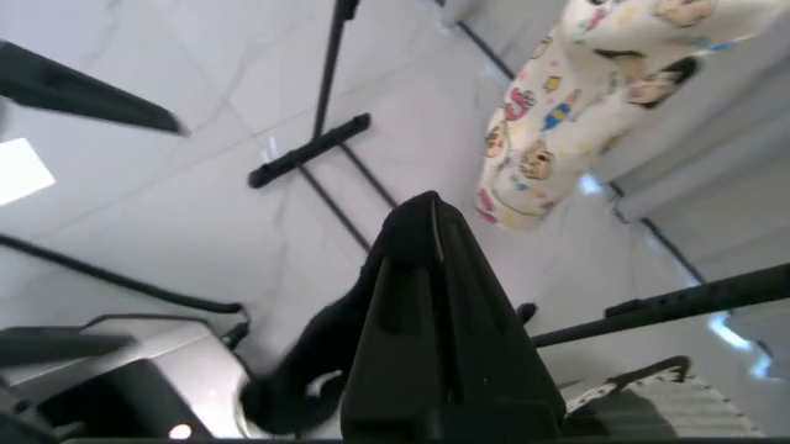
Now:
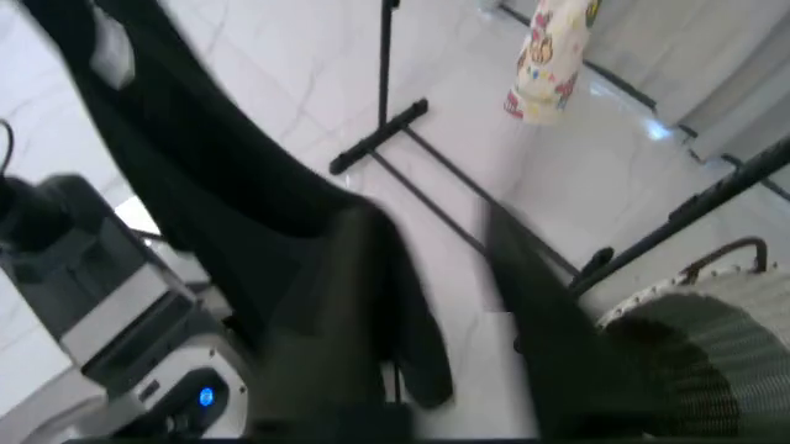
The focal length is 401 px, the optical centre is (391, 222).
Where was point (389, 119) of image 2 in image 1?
[325, 130]
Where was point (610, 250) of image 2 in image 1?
[533, 307]
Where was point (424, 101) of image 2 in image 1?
[366, 117]
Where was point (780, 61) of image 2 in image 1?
[708, 148]
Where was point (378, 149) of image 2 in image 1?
[307, 164]
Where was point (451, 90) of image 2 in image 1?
[397, 108]
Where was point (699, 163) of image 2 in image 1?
[621, 222]
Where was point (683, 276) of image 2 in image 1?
[612, 387]
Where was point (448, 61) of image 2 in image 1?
[399, 74]
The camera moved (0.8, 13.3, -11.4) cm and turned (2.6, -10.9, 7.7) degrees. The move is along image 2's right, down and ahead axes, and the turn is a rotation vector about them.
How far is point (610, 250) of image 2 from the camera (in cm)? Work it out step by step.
Same point in image 1: (533, 307)
Lens distortion: small
Without the rotation = (533, 307) rotated by (-2.6, 10.9, -7.7) degrees = (641, 308)
Parallax in y = 308 - 250 = 58 px
Pixels from centre = 308 - 222 = 86 px
Depth = (focal length * move down - pixels from centre * move ahead) / parallax = (401 * 13.3 - 86 * (-11.4)) / 58 = (5333.3 - (-980.4)) / 58 = 6313.7 / 58 = 108.9 cm
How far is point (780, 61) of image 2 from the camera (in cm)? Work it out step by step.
Same point in image 1: (708, 148)
Lens distortion: too large to triangulate
Depth by eye ~ 99.4 cm
